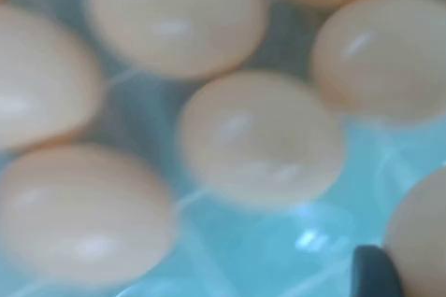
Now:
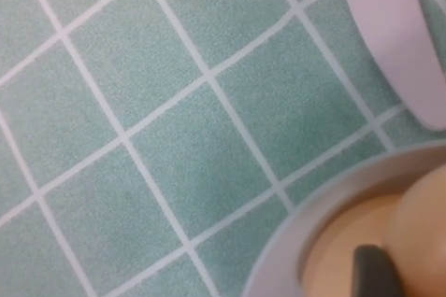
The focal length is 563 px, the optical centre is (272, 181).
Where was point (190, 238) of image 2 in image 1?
out of view
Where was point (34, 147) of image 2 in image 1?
out of view
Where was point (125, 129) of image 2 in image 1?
out of view
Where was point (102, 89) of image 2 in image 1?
out of view
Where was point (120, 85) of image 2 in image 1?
out of view
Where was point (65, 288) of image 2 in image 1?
out of view
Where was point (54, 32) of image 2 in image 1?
out of view
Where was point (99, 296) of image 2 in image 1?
out of view
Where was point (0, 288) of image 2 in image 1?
out of view
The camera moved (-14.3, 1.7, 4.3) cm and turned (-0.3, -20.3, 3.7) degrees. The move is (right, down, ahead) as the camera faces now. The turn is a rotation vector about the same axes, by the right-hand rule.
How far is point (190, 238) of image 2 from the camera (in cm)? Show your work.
Same point in image 1: out of view, so can't triangulate
Depth by eye ≈ 19.9 cm
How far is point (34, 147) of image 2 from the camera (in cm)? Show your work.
Same point in image 1: out of view, so can't triangulate
Depth by eye ≈ 21.4 cm
